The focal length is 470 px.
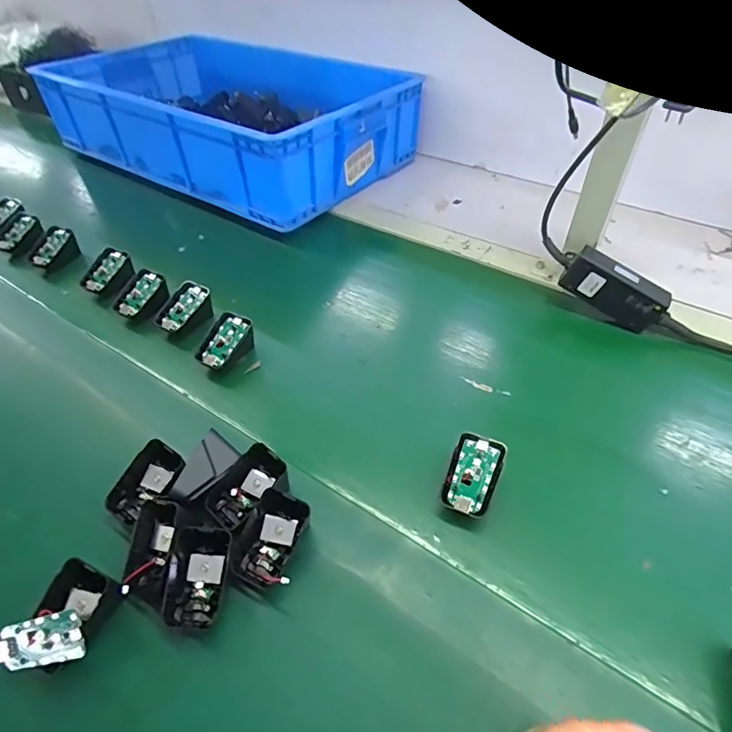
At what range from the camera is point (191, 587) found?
0.37 meters

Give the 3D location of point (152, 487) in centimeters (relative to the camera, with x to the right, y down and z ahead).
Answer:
(-18.8, 10.7, 41.7)

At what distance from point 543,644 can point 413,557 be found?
0.11 m

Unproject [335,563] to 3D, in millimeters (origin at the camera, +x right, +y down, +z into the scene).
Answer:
(-24, 155, 371)

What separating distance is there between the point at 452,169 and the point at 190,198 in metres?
0.49

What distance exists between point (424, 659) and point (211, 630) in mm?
156

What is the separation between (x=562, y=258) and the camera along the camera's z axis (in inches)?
22.71

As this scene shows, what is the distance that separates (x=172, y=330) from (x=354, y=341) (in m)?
0.22

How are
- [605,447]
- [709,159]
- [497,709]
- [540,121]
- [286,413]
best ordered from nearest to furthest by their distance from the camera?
[497,709] → [286,413] → [605,447] → [709,159] → [540,121]

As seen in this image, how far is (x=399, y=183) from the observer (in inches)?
34.50

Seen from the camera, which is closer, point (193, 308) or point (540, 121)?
point (193, 308)

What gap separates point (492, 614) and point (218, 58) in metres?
1.32

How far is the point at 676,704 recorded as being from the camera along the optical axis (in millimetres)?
320

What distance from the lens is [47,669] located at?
1.060 ft

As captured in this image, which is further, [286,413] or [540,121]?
[540,121]

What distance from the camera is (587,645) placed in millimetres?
344

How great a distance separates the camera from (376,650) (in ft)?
1.14

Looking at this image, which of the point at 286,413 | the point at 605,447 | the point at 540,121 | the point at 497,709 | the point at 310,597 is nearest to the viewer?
the point at 497,709

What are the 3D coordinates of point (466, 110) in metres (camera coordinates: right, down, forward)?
(0.193, -0.492, 0.911)

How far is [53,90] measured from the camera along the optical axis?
0.90 meters

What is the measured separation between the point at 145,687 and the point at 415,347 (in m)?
0.42

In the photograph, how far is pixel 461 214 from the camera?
78.4 centimetres

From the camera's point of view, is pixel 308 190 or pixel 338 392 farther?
pixel 308 190
